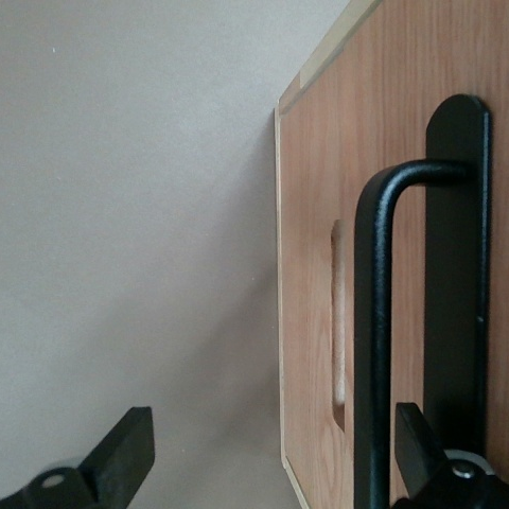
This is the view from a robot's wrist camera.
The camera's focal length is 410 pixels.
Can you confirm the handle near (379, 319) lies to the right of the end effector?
yes
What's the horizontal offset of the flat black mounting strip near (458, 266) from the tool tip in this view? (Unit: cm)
Just about 6.0 cm to the right.
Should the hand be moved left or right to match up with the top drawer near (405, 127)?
Looks like right.
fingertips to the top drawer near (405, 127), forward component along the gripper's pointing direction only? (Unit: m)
0.012 m ahead.
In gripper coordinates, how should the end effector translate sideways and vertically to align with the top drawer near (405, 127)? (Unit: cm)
Go 5.2 cm to the right and 10.3 cm up.
